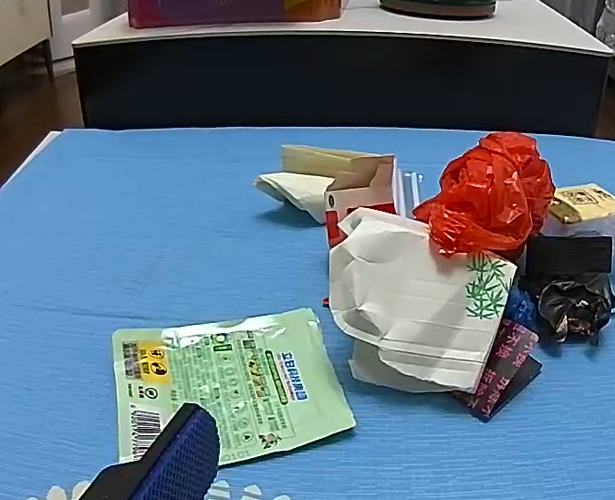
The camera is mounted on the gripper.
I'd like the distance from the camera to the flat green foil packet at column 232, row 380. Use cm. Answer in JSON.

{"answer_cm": 29.5}

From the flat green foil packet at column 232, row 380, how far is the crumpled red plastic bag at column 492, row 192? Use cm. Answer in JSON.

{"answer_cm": 17.4}

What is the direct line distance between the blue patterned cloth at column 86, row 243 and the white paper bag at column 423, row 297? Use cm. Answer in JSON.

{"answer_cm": 26.9}

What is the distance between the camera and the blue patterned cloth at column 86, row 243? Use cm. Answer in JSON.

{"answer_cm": 41.1}

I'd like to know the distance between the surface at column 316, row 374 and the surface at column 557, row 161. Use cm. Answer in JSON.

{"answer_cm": 34.2}

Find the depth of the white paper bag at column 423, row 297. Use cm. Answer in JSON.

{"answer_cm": 27.2}

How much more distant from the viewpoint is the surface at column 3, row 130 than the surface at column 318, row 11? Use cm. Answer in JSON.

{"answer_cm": 102.7}

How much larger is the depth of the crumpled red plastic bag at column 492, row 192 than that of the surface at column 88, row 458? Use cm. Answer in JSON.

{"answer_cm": 3.9}

